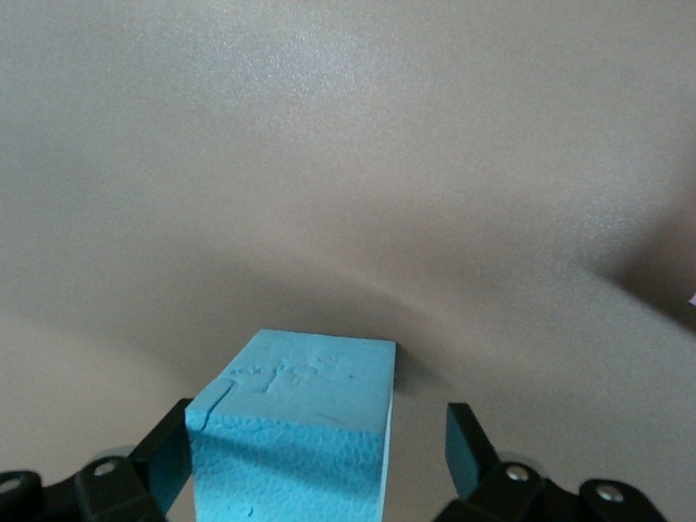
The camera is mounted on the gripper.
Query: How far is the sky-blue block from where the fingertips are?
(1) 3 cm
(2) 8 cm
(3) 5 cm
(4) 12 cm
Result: (3)
